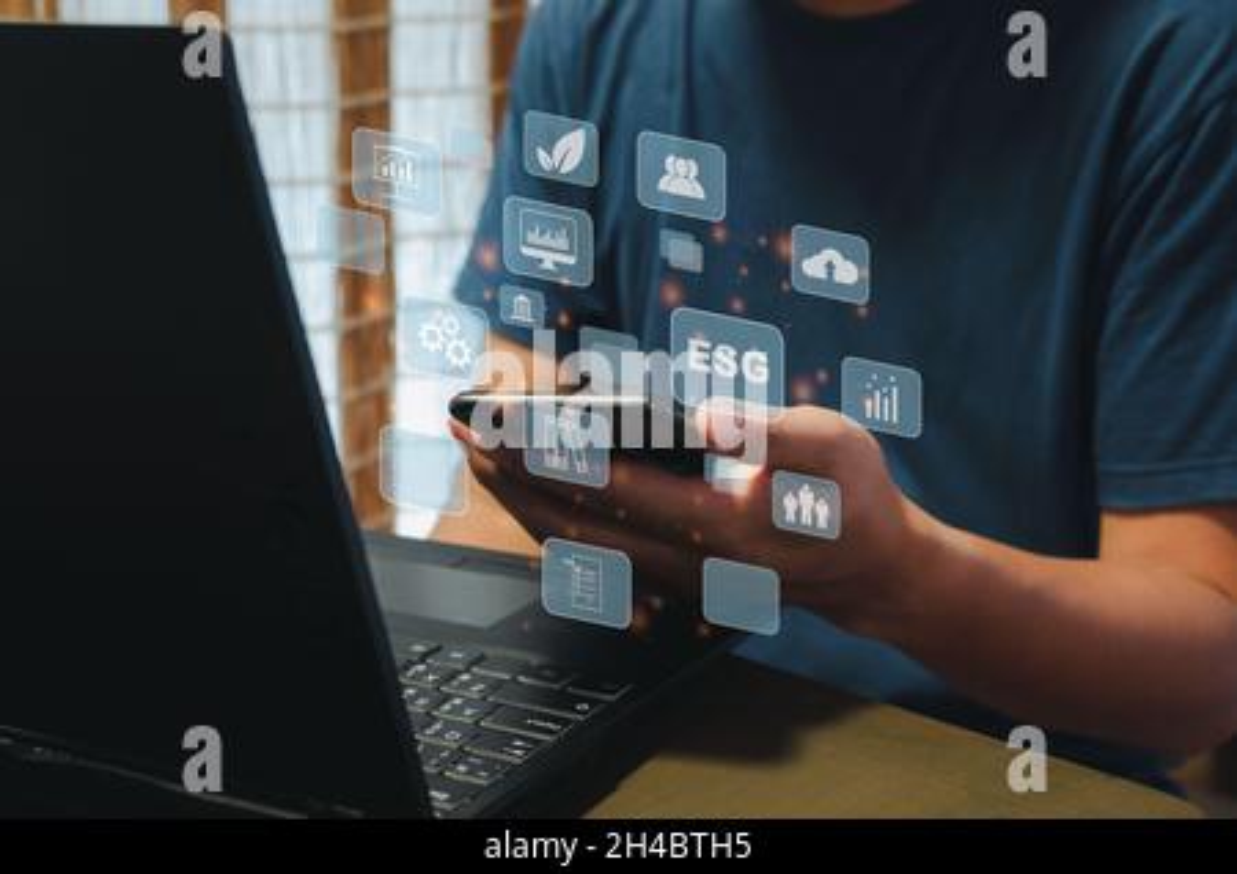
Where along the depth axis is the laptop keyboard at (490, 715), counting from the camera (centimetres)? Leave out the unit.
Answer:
122.5
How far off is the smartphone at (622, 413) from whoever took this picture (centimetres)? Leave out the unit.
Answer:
122.7
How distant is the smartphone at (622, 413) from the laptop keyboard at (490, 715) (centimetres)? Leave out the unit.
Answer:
16.0
